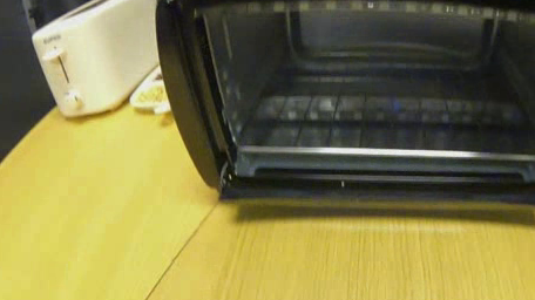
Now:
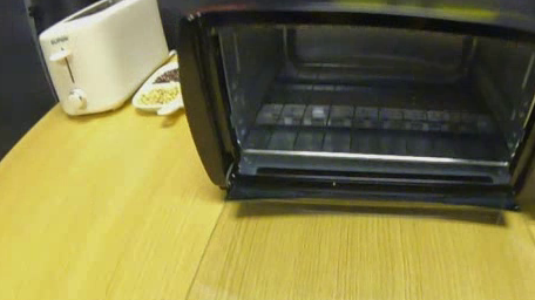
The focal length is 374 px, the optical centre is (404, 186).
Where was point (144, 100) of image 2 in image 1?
[143, 98]
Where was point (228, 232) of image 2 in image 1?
[225, 238]
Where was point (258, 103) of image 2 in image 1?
[257, 96]
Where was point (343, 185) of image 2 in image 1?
[353, 185]
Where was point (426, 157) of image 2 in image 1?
[447, 152]
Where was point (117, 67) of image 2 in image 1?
[114, 65]
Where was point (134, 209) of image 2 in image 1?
[127, 214]
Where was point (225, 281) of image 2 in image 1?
[221, 295]
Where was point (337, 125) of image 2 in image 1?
[346, 119]
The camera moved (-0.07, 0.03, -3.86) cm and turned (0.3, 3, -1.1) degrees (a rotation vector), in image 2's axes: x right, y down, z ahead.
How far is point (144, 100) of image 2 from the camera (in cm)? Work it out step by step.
Same point in image 1: (143, 98)
Lens distortion: too large to triangulate
Depth by eye ≈ 40.4 cm
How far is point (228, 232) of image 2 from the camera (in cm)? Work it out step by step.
Same point in image 1: (225, 238)
Lens distortion: too large to triangulate
Depth by eye ≈ 28.6 cm
